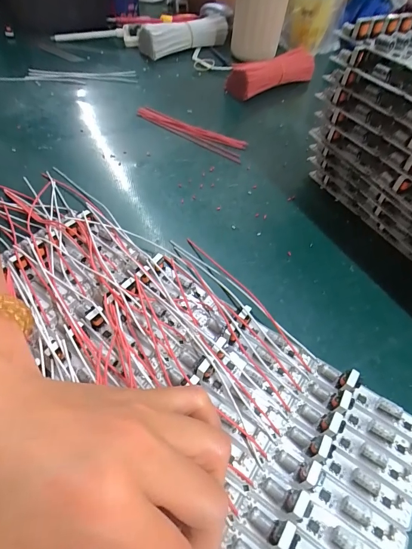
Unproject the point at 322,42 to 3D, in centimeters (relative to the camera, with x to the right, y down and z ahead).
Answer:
(16.0, -32.0, 46.1)

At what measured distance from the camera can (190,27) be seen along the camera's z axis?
0.470 m

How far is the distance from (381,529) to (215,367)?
0.365 ft

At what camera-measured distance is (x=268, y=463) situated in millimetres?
177

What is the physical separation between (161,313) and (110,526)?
0.133m

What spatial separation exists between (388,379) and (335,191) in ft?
0.605

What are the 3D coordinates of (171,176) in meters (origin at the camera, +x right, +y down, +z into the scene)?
(-0.034, -0.096, 0.326)

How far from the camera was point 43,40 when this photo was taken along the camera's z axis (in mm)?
548

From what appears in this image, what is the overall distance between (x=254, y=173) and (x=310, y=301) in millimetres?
153

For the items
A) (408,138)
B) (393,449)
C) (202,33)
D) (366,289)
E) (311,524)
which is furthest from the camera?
(202,33)

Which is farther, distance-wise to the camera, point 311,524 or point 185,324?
point 185,324

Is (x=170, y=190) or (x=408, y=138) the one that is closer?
(x=408, y=138)

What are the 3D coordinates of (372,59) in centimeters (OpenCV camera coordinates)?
(12.0, -15.5, 24.0)

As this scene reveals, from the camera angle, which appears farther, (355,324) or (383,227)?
(383,227)

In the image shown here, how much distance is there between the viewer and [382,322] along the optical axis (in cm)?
23.7

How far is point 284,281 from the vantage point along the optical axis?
0.255m

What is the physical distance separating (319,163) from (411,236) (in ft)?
0.358

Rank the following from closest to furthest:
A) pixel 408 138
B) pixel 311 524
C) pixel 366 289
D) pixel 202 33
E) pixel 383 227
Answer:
pixel 311 524
pixel 408 138
pixel 366 289
pixel 383 227
pixel 202 33

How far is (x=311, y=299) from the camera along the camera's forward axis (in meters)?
0.248

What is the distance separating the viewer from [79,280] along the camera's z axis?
242 mm

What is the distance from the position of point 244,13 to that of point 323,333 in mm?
360

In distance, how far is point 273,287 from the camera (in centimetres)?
25.0

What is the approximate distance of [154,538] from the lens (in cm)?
11.0
